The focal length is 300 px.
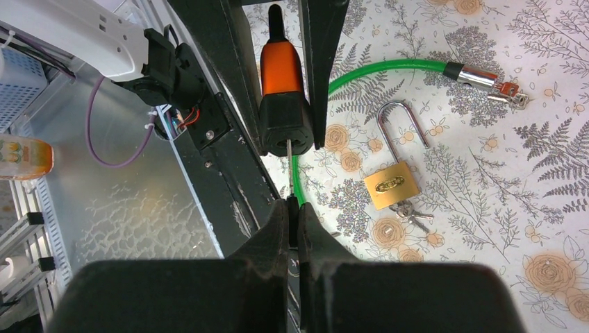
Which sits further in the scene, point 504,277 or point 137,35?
point 137,35

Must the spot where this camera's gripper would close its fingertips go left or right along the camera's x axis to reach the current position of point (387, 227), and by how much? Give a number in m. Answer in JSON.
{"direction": "right", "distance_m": 0.117}

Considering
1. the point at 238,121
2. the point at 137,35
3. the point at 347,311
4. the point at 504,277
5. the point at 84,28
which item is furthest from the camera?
the point at 238,121

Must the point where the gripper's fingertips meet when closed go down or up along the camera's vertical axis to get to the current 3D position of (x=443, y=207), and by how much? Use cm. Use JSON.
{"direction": "down", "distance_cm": 2.7}

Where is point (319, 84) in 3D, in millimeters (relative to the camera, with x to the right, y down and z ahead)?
(10, -36, 128)

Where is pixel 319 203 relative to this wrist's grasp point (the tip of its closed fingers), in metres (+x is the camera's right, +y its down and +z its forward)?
(0.031, 0.029, 0.274)

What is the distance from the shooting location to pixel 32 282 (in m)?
0.61

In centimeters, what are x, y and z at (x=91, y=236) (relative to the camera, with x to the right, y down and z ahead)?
(-40.6, 13.1, 58.5)

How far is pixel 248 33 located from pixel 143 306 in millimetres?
131

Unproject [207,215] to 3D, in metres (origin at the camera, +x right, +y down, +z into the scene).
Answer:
(-0.146, 0.074, 0.488)

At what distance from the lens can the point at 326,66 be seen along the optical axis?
0.402ft

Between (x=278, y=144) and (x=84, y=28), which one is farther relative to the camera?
(x=84, y=28)

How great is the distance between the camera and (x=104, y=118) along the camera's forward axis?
1.992 ft

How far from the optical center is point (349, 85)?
0.42 metres

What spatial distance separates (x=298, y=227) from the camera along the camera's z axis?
0.11m

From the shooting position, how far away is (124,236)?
0.55 metres

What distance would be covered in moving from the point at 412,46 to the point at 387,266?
0.43 metres

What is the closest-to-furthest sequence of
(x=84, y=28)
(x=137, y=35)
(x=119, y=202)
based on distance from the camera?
(x=84, y=28) < (x=137, y=35) < (x=119, y=202)

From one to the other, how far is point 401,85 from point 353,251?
0.23 metres

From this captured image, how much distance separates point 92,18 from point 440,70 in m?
0.40

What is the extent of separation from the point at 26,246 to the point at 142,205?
1.162 ft

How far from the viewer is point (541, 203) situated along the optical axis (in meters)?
0.33

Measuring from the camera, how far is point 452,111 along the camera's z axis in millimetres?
373

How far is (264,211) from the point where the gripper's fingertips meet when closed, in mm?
310

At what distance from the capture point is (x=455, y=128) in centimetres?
36.9

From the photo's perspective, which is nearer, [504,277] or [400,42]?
[504,277]

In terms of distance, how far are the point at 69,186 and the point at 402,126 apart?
66.5 centimetres
